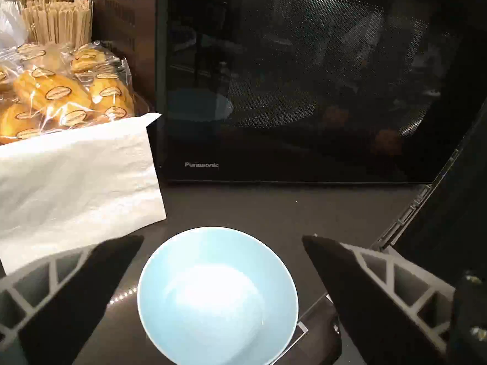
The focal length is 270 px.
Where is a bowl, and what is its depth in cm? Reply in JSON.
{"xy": [217, 302], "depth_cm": 22.9}
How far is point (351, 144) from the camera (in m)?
0.341
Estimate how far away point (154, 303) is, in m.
0.208
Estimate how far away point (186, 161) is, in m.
0.317
